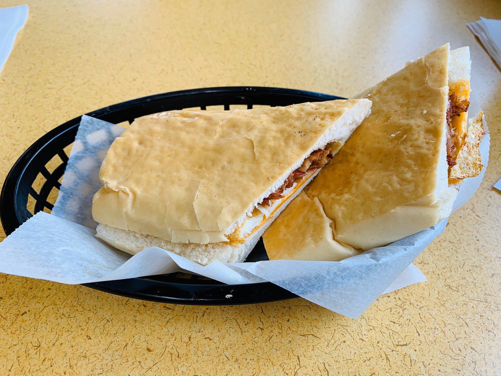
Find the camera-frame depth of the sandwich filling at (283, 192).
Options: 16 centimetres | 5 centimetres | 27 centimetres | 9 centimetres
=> 27 centimetres
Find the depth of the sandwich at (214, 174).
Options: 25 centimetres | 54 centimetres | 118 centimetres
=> 25 centimetres
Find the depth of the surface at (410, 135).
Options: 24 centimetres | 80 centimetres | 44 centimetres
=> 24 centimetres
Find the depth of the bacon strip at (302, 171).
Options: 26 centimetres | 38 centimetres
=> 26 centimetres
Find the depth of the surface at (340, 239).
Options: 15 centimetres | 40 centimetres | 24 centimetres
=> 24 centimetres
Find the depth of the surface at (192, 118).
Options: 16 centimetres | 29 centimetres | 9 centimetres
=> 29 centimetres
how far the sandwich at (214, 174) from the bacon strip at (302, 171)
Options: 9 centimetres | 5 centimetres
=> 5 centimetres
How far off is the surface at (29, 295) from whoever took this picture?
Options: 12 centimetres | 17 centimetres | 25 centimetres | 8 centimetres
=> 25 centimetres
